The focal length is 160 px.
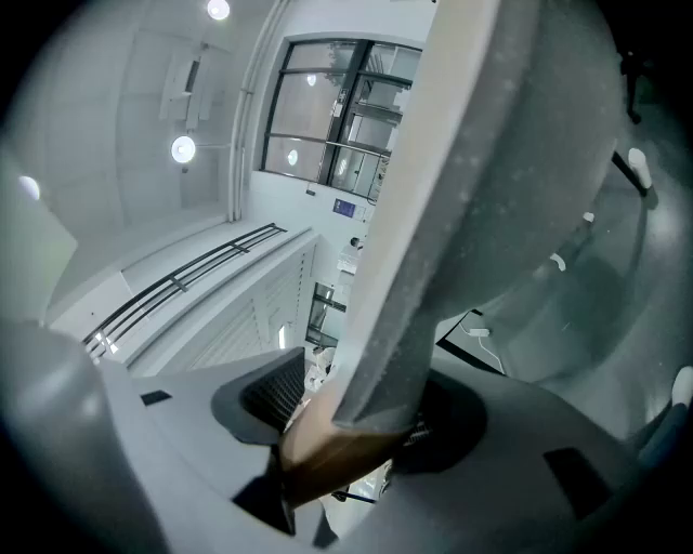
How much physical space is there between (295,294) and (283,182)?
9.034 ft

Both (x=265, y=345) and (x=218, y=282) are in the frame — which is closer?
(x=218, y=282)

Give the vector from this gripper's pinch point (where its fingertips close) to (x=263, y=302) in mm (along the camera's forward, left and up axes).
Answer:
(2363, 1318, -426)

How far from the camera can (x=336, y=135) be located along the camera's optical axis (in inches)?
102.16

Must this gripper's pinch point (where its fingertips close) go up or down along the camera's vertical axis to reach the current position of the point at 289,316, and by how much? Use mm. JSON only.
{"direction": "down", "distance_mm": 1151}

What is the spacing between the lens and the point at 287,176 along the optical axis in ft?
10.197

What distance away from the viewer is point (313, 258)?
3.885 m

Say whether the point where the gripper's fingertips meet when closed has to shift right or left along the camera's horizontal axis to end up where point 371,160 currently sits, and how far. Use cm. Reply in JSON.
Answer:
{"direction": "right", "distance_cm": 51.9}

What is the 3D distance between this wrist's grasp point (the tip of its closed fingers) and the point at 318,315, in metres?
5.483

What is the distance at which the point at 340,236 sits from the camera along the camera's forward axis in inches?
135.20

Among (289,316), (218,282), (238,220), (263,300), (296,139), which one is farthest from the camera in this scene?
(289,316)

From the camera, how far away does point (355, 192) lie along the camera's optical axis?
3162 mm

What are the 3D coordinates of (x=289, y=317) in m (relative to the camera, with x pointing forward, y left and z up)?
(4.331, 1.551, -1.245)

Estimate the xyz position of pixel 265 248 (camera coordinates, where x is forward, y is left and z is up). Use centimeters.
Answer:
(238.8, 124.1, 38.5)

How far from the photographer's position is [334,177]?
3.120 meters

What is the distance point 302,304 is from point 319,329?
145.1cm

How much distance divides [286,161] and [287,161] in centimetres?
2.7

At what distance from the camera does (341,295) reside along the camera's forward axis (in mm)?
3750

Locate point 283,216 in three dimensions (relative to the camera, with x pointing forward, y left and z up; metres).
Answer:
(3.536, 1.438, 1.297)

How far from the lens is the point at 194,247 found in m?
2.359

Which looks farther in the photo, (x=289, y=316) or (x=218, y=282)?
(x=289, y=316)

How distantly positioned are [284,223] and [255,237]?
32.13 inches

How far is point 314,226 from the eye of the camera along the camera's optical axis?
136.71 inches

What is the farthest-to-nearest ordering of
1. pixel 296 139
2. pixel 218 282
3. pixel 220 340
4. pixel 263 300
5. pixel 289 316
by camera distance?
pixel 289 316
pixel 296 139
pixel 263 300
pixel 220 340
pixel 218 282

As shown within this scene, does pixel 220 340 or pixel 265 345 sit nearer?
pixel 220 340

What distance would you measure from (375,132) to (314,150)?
4.237ft

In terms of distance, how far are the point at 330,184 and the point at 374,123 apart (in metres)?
1.471
